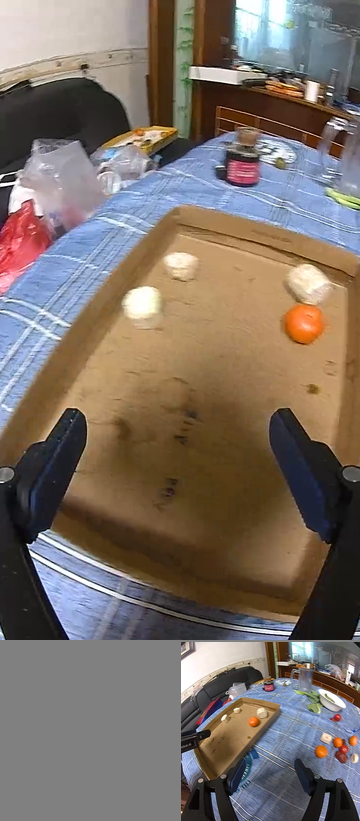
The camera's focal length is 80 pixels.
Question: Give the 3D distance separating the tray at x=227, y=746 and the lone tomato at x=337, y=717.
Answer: Estimated: 41.3 centimeters.

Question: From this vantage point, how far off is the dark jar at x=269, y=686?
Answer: The camera is 42.7 centimeters from the dark jar at x=269, y=686.

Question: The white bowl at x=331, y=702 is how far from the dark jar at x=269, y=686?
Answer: The distance is about 33.1 centimeters.

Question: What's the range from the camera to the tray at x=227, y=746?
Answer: About 22.9 centimeters from the camera.

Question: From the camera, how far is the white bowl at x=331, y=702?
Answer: It's roughly 26.3 centimeters from the lens.

